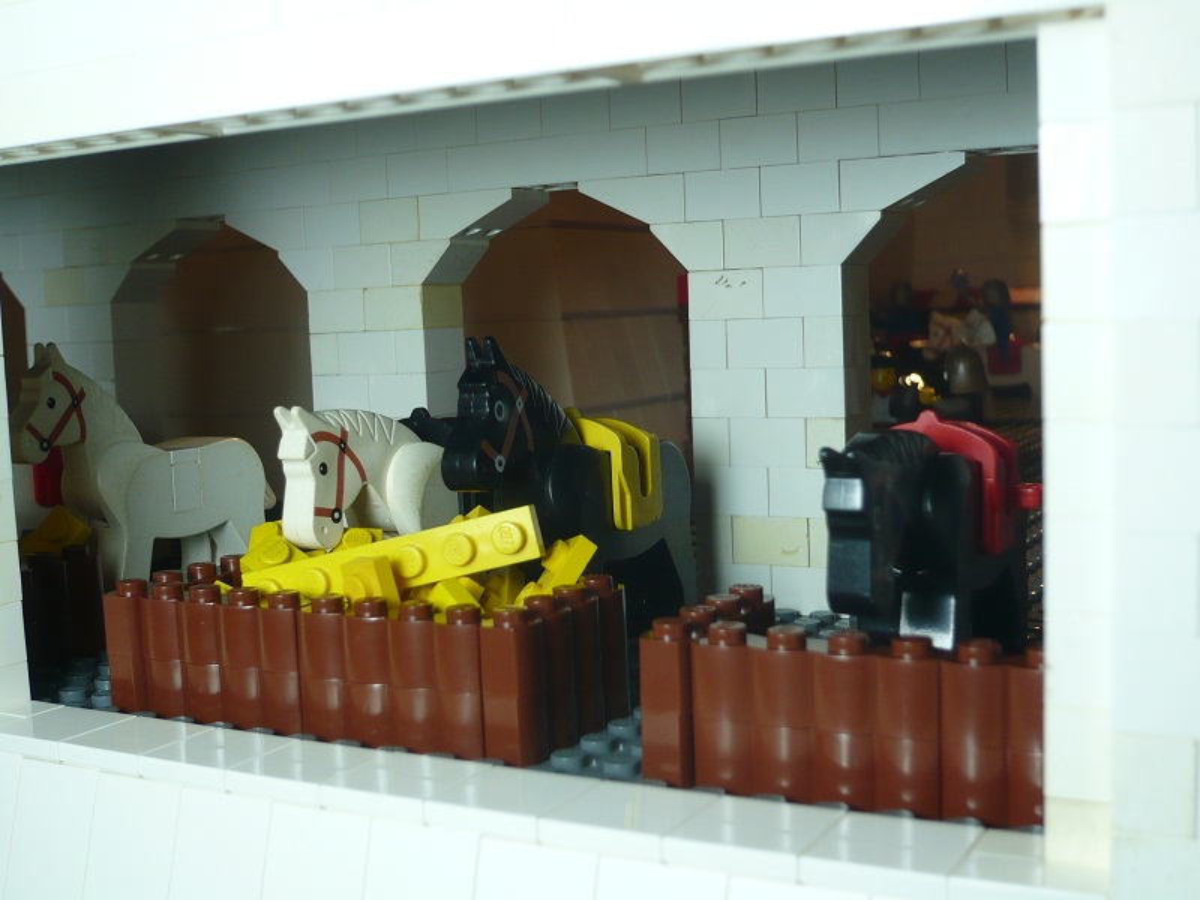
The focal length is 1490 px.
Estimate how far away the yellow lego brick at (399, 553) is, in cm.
23.0
